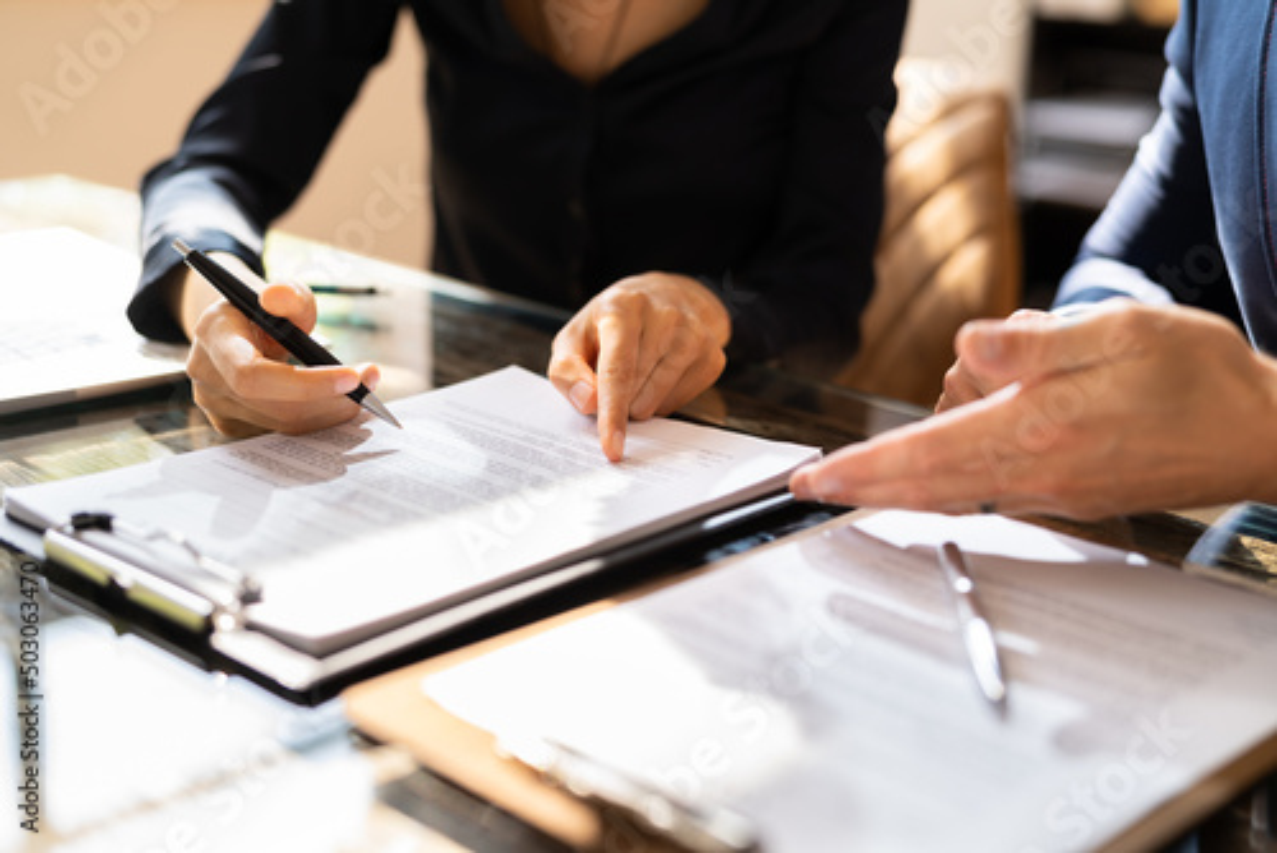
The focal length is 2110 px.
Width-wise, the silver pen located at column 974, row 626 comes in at 0.4 inches.
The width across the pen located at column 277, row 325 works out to 0.4 inches.
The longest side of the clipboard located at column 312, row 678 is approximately 11.9 inches.
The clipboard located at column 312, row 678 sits 30.6 inches from the camera.
